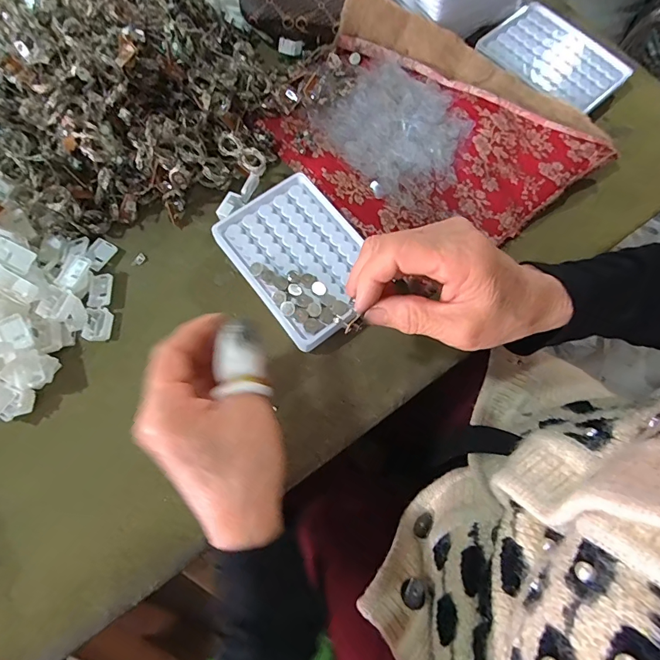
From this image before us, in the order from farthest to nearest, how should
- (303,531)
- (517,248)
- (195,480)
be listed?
(517,248)
(303,531)
(195,480)

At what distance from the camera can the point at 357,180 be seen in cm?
38.1

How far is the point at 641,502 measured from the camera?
0.161m

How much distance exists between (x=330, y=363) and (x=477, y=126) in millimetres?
265

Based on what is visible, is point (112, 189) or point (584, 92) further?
point (584, 92)

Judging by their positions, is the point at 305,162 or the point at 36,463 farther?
the point at 305,162

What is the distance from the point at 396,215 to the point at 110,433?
29.8 cm

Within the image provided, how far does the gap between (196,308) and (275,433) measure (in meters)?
0.165

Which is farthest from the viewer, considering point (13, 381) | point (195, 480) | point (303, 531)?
point (303, 531)

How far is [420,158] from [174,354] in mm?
288

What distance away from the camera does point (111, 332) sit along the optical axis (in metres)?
0.342

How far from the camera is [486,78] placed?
1.336 feet

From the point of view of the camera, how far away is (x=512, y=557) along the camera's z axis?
247 mm

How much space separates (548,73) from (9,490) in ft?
1.984

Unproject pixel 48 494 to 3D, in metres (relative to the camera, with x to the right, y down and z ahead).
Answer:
(-0.207, 0.121, 0.305)

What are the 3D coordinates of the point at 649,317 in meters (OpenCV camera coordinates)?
(0.219, -0.008, 0.284)

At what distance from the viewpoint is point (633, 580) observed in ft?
0.541

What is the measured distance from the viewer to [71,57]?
1.034 feet

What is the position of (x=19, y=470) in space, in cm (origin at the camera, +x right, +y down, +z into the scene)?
(-23.3, 10.5, 31.0)

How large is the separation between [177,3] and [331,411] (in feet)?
1.320

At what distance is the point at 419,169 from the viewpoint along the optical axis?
38.6 centimetres

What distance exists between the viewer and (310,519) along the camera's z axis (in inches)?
14.11

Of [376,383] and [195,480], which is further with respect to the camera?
[376,383]
